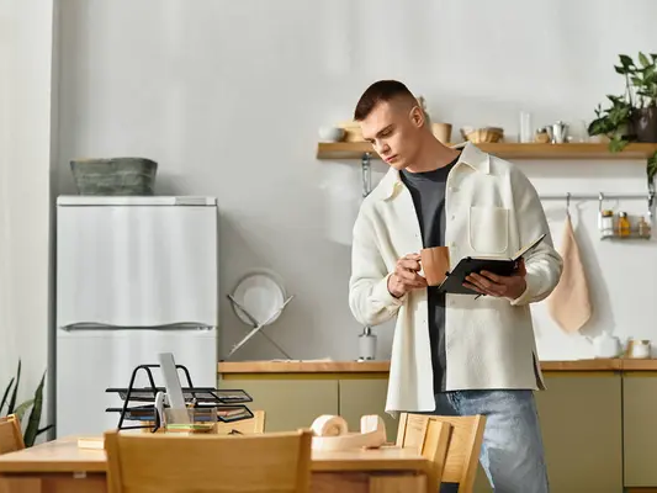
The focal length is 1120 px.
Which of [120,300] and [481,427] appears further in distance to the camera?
[120,300]

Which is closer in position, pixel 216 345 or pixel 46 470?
pixel 46 470

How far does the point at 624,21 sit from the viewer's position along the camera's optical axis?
19.3 feet

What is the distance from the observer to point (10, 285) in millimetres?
5387

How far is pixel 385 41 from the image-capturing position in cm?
581

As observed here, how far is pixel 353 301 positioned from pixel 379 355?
2.25 meters

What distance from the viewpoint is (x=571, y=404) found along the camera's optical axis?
16.6 feet

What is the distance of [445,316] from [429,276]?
7.3 inches

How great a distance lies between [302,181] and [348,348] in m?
0.87

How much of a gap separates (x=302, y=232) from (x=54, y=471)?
364cm

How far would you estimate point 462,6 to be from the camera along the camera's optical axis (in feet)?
19.2

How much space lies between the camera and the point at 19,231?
212 inches

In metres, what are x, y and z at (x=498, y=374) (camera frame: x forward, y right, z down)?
(3.08, 0.46, 0.35)

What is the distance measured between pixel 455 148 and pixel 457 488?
1.10 meters

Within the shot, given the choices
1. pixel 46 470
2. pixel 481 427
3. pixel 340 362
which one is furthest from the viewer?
pixel 340 362

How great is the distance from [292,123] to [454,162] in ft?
8.25

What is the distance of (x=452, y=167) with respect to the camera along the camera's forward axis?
10.8ft

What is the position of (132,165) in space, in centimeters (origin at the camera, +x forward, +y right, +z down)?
(531, -93, -38)

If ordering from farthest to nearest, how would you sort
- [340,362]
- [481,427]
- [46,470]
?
[340,362] → [481,427] → [46,470]

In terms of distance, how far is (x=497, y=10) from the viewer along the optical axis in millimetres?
5848

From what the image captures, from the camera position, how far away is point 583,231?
226 inches

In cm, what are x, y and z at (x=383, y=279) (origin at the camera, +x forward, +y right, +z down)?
(325, 16, 9)

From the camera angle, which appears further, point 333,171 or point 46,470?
point 333,171
